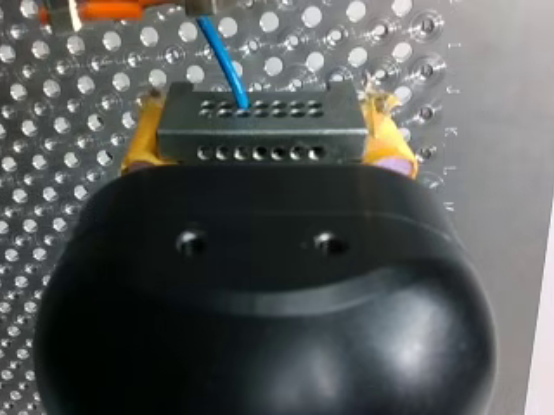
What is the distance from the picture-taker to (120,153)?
28.6cm

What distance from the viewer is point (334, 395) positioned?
0.080 m

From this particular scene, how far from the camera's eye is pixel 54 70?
0.270 meters

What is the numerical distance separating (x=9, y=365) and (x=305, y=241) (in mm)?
360

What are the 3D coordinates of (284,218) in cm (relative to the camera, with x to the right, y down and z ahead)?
(0.1, 0.2, 9.5)

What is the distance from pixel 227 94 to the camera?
0.518 feet

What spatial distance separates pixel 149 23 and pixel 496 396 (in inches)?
11.58

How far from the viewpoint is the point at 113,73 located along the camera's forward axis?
26.8 centimetres

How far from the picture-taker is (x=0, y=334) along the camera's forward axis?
355 mm

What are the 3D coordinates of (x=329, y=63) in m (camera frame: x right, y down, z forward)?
(0.025, -0.070, 0.255)

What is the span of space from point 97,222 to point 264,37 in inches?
7.06

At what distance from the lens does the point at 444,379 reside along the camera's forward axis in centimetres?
8.7

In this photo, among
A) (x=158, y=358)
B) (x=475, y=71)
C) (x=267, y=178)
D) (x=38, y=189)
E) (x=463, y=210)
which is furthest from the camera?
(x=38, y=189)

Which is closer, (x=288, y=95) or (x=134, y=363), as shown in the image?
(x=134, y=363)

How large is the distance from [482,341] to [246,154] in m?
0.078

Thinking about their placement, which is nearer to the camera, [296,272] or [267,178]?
[296,272]

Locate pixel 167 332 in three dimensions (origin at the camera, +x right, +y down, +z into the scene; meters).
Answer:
(-0.017, 0.019, 0.079)

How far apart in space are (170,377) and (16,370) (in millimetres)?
351

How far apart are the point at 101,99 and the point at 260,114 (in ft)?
0.514

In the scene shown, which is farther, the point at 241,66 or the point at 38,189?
the point at 38,189

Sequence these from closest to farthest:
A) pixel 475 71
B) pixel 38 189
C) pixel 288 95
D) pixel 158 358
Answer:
pixel 158 358, pixel 288 95, pixel 475 71, pixel 38 189

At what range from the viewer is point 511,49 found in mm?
244

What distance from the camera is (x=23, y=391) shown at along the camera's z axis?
378 mm
